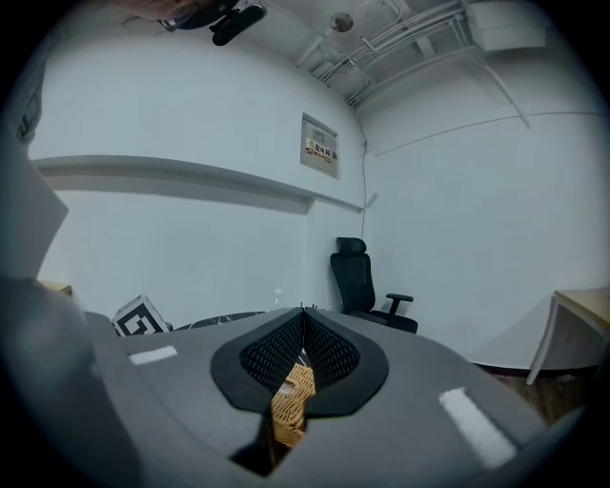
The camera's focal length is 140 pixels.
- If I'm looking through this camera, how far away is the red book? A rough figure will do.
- I can't spot any red book.
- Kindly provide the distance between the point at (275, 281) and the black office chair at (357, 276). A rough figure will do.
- 675 millimetres
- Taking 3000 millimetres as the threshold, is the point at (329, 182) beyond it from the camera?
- no
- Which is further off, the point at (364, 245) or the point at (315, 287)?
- the point at (364, 245)
